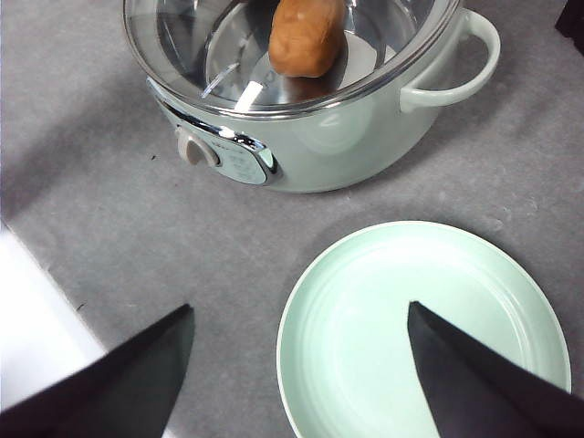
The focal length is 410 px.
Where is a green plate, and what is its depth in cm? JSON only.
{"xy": [348, 380], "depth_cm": 31.6}
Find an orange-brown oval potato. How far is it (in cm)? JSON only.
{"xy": [307, 36], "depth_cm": 31.3}
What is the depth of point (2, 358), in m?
0.377
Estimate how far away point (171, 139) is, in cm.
42.4
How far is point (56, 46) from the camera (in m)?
0.498
